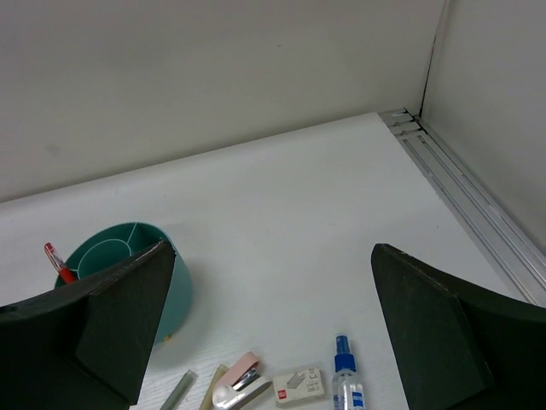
How far does the red pen located at [60, 265] lie from the point of view of this shot, in mm?

402

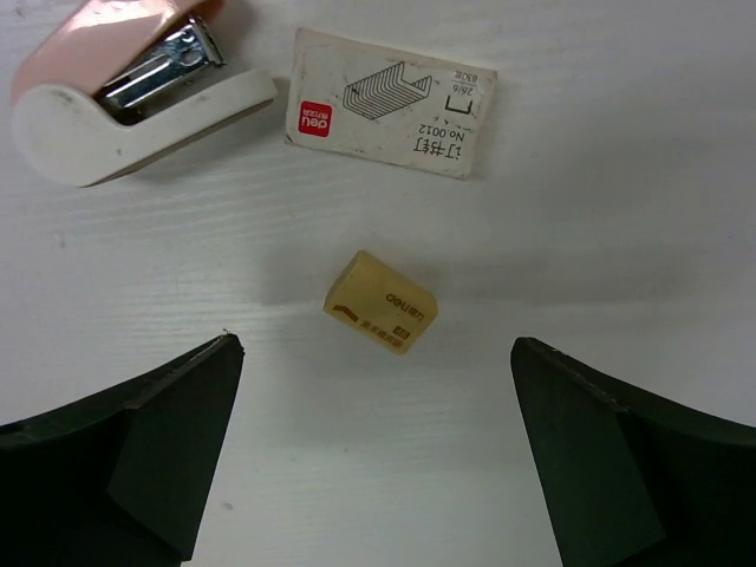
How far does the small yellow eraser located at [371, 298] lie from the point of view of this shot, in mm?

151

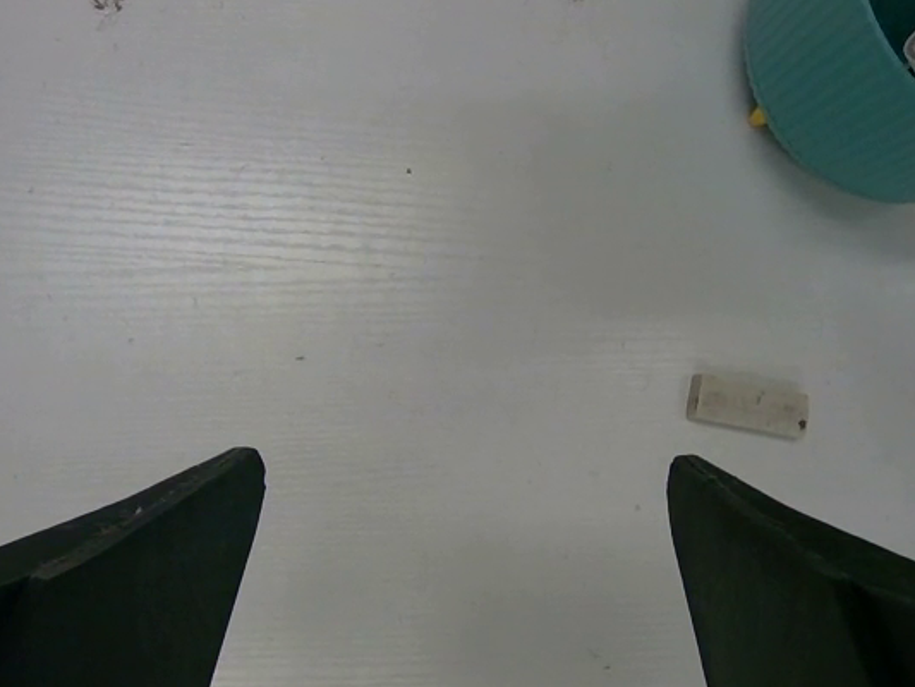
How far does the beige-white eraser located at [751, 404] lie from the point of view of this shot, in mm?

302

